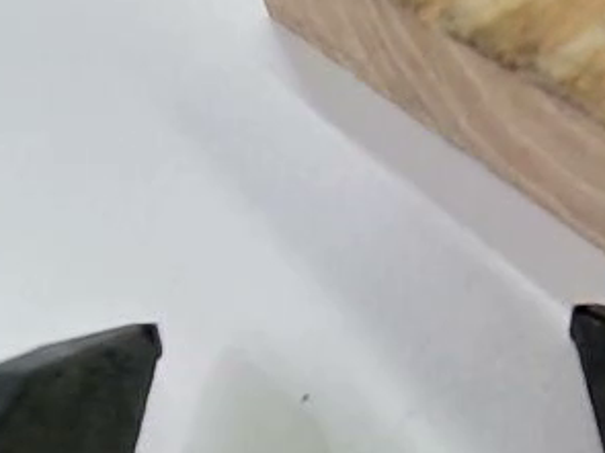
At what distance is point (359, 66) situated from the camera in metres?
0.156

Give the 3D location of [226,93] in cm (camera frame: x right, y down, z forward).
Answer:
(-2.0, -3.4, 16.7)

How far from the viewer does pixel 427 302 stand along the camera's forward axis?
0.379 ft

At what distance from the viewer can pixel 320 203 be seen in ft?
0.452

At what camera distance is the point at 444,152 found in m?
0.139

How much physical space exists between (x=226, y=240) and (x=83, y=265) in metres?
0.034

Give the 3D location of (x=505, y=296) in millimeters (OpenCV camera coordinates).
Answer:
(37, 13, 112)

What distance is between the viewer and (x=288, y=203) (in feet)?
0.458

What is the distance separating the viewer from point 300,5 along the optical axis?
0.549 ft

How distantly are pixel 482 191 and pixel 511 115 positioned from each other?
0.020 metres

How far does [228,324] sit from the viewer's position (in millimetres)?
123

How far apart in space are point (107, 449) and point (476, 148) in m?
0.092

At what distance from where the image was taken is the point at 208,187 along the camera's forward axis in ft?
0.484

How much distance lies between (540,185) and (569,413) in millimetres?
43

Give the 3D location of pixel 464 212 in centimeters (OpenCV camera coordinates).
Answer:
(3.3, -0.3, 12.7)

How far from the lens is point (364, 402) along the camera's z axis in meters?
0.105

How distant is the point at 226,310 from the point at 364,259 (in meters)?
0.030

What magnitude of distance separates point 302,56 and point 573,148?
0.088 m
